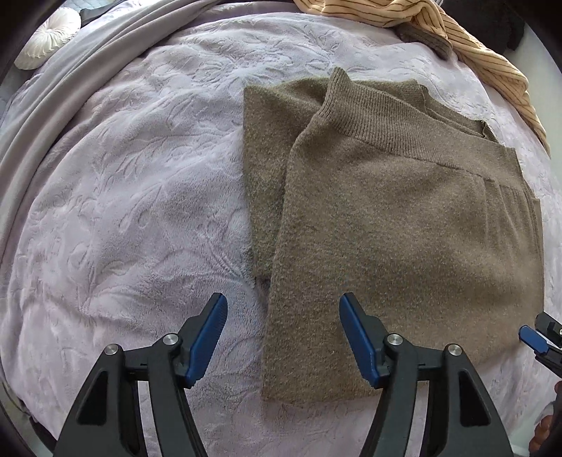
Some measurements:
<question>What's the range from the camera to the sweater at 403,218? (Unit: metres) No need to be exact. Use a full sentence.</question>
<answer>The depth of the sweater at 403,218 is 0.15 meters.</answer>
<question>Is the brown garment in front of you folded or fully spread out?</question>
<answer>Partly folded</answer>
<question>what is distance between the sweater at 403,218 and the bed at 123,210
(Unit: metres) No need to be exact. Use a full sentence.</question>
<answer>The direct distance between the sweater at 403,218 and the bed at 123,210 works out to 0.23 meters.</answer>
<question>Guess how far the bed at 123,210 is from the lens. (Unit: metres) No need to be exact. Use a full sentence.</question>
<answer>The depth at the bed at 123,210 is 0.15 meters.</answer>
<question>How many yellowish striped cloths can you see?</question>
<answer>There is one yellowish striped cloth.</answer>
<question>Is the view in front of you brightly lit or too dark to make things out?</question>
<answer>Brightly lit</answer>
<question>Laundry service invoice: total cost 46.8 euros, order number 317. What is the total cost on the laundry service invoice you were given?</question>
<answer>46.8 euros</answer>
